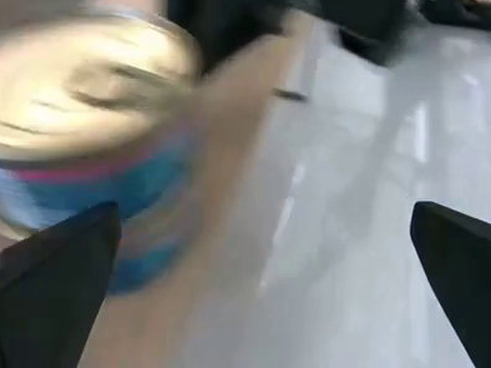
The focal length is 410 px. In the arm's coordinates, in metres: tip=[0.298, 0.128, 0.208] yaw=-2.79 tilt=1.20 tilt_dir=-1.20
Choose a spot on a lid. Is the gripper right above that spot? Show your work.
Lid: pixel (62, 91)
Spot straight below the gripper: below the picture
Error right in the picture ~ -0.067 m
Error up in the picture ~ 0.046 m
Picture right, in the arm's axes = (cos(yaw), sin(yaw)) = (cos(-2.79), sin(-2.79)) = (-0.939, -0.344)
Picture up, in the arm's axes = (-sin(yaw), cos(yaw)) = (0.344, -0.939)
Move = error right * picture right + error up * picture up = -0.067 * (-0.939, -0.344) + 0.046 * (0.344, -0.939) = (0.079, -0.020) m
Goal = tip + move = (0.298, 0.128) + (0.079, -0.020) = (0.377, 0.108) m
Length of the move = sqrt(0.079**2 + (-0.020)**2) = 0.081 m
Lined up (within 0.02 m)? 0.081 >= 0.02, so no
